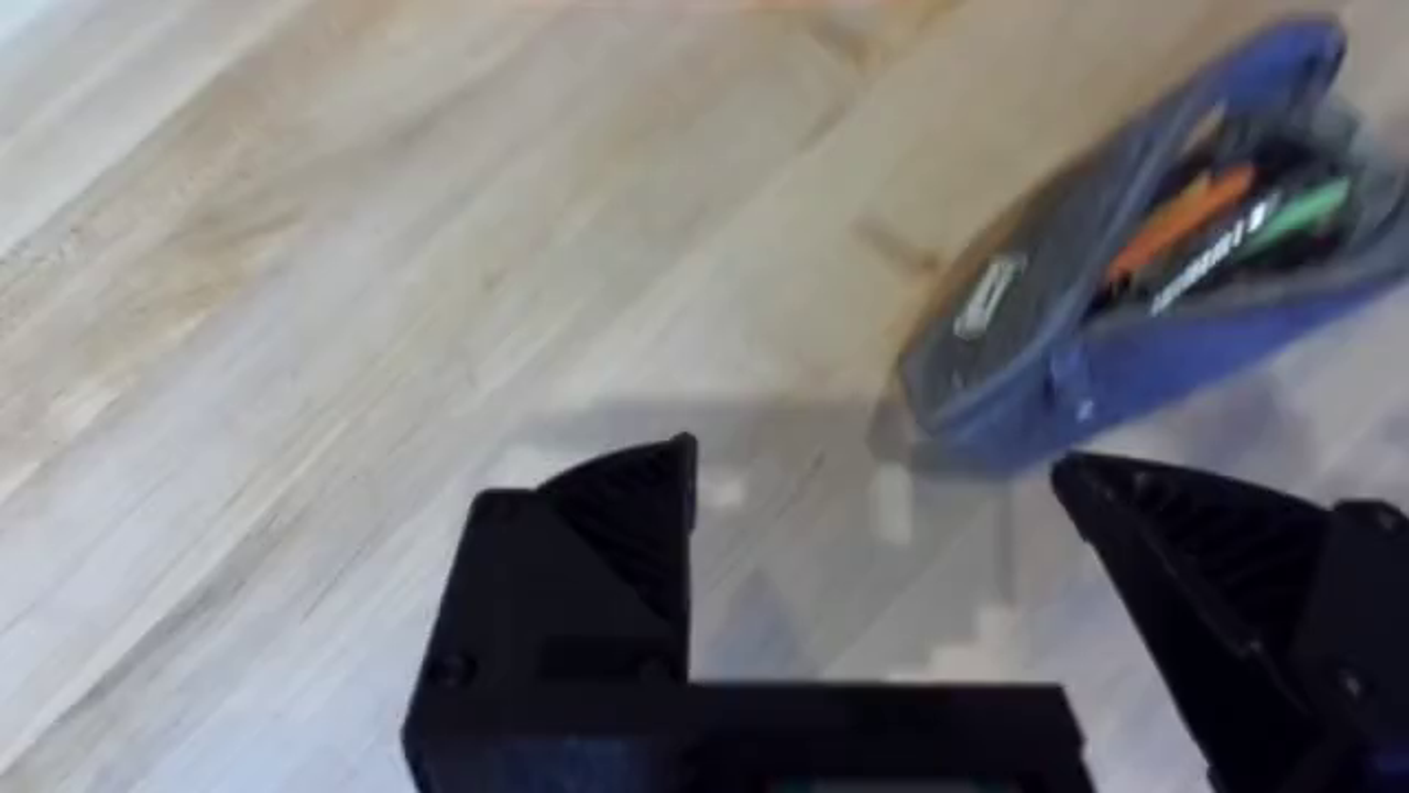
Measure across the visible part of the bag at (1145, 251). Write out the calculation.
Actual size ≈ 26.7 cm
Edges: (887, 386), (1372, 134)
Apparent size = √((1372 - 887)² + (386 - 134)²) = 547 px
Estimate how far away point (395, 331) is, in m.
0.377
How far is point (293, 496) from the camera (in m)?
0.368
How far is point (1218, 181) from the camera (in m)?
0.356
